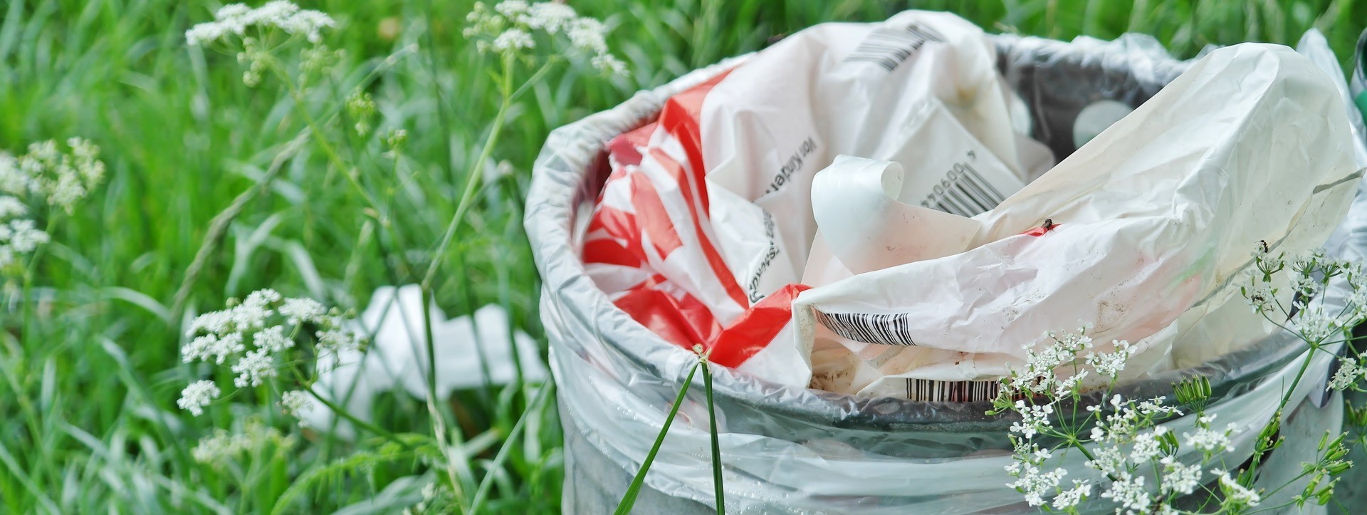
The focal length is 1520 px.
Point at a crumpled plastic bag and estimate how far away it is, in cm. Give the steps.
Location: (411, 355)
Opposite edges: (319, 377), (530, 336)
Size in pixels = √((530 − 319)² + (377 − 336)²) = 215 px
Actual size ≈ 15.1 cm
Depth = focal length × actual size ÷ size in pixels = 1520 × 15.1 ÷ 215 = 106.8 cm
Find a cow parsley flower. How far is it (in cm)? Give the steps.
Location: (265, 335)
Opposite edges: (181, 348), (350, 324)
Size in pixels = √((350 − 181)² + (348 − 324)²) = 171 px
Actual size ≈ 8.3 cm
Depth = focal length × actual size ÷ size in pixels = 1520 × 8.3 ÷ 171 = 73.8 cm
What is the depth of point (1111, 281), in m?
0.617
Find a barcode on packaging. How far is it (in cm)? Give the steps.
Location: (870, 327)
Opposite edges: (816, 318), (910, 333)
Size in pixels = √((910 − 816)² + (333 − 318)²) = 95 px
Actual size ≈ 4.1 cm
Depth = focal length × actual size ÷ size in pixels = 1520 × 4.1 ÷ 95 = 65.6 cm
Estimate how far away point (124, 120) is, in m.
1.330
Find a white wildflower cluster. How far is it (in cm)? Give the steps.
Location: (1109, 434)
Opposite edges: (1002, 391), (1213, 479)
Size in pixels = √((1213 − 1002)² + (479 − 391)²) = 229 px
Actual size ≈ 8.7 cm
Depth = focal length × actual size ÷ size in pixels = 1520 × 8.7 ÷ 229 = 57.7 cm
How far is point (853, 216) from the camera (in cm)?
66.1
